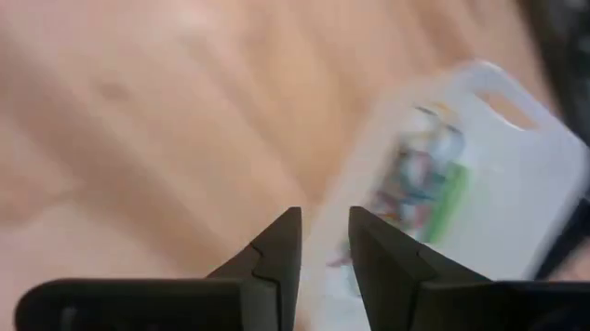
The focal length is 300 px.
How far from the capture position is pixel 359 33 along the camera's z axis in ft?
0.72

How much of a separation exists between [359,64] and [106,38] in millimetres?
166

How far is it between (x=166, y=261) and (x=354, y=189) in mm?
150

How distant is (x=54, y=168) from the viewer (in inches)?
7.15

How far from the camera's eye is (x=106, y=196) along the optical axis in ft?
0.63

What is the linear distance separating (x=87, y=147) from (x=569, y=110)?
40.8 centimetres

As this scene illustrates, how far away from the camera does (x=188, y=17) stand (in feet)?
0.61

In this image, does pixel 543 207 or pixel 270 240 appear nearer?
pixel 270 240

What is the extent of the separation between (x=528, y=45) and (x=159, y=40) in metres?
0.30

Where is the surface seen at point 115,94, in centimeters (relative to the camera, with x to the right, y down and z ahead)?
(-10.8, -4.3, 18.4)

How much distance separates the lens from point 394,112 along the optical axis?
24.1 centimetres

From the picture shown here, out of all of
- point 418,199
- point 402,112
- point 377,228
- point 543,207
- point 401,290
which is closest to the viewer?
point 401,290

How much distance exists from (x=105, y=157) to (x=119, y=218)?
0.04m

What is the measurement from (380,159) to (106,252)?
0.684ft

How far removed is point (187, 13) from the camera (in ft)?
0.61

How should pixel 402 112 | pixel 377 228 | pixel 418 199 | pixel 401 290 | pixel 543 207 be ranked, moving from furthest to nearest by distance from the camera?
pixel 543 207 → pixel 418 199 → pixel 402 112 → pixel 377 228 → pixel 401 290

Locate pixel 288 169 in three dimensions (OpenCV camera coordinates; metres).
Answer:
(-0.004, 0.003, 0.226)

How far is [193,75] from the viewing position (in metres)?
0.19

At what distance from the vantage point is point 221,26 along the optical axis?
193 millimetres

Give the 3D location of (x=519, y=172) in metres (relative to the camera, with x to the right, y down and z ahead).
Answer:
(0.220, 0.007, 0.294)

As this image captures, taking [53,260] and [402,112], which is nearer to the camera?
[53,260]

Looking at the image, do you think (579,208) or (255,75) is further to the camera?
(579,208)

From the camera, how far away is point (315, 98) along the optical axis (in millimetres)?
221
